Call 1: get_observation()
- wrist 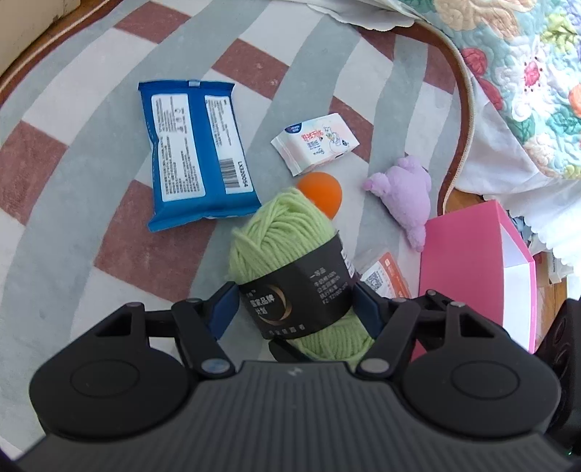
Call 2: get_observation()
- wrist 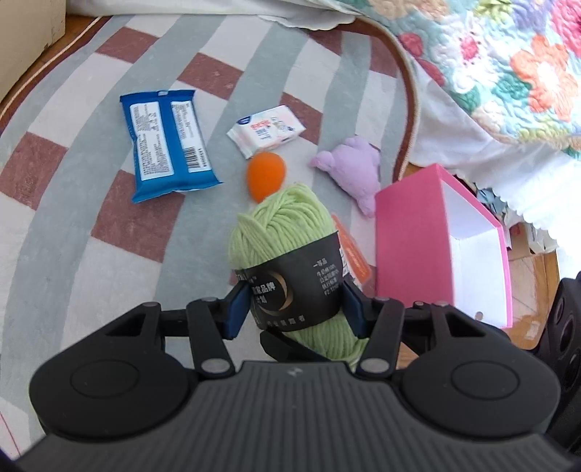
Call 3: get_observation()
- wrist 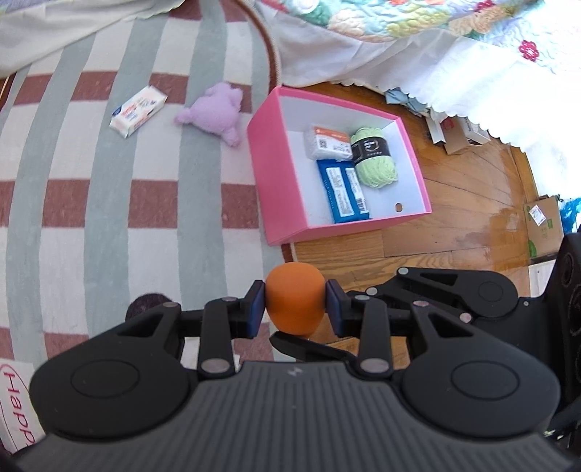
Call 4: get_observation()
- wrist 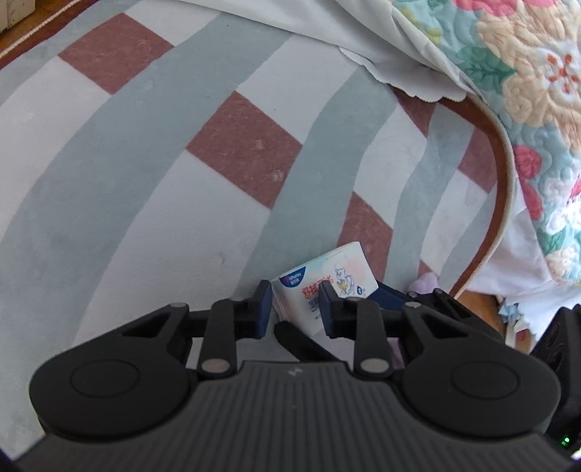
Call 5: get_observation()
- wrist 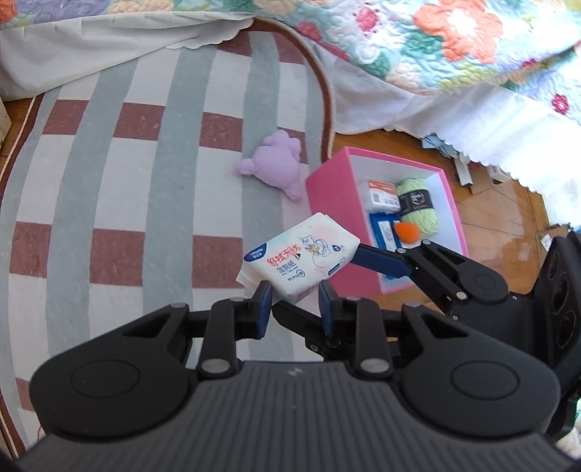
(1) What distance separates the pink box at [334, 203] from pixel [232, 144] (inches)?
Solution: 7.1in
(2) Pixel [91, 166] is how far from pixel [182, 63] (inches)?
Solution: 9.1in
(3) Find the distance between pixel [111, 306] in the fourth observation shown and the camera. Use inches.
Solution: 4.4in
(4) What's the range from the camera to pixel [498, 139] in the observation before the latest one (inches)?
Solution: 9.1in
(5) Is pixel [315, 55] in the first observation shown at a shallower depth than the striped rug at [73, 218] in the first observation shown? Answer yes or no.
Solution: No
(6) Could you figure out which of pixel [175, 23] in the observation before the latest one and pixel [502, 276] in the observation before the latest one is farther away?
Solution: Pixel [502, 276] in the observation before the latest one
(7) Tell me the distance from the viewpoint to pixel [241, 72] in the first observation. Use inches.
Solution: 9.5in
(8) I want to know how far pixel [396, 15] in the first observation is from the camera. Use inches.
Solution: 11.0in
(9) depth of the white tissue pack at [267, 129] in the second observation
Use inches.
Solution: 11.3in
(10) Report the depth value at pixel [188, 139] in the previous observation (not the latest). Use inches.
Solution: 6.2in
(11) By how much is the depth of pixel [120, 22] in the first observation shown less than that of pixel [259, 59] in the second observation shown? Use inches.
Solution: 6.5in
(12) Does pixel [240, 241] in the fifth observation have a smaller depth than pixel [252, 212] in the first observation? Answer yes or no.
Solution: No
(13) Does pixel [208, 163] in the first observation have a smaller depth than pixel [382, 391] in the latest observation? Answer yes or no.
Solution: No
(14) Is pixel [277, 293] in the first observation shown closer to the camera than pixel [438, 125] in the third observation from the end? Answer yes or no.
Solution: Yes
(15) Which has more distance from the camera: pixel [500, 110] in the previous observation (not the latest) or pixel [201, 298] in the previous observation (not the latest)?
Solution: Pixel [500, 110] in the previous observation (not the latest)
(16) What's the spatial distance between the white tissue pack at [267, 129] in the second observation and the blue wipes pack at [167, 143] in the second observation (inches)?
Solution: 4.5in
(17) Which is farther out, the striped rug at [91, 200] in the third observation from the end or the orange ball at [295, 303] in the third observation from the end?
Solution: The striped rug
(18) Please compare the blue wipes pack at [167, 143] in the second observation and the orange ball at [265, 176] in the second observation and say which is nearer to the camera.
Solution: The blue wipes pack
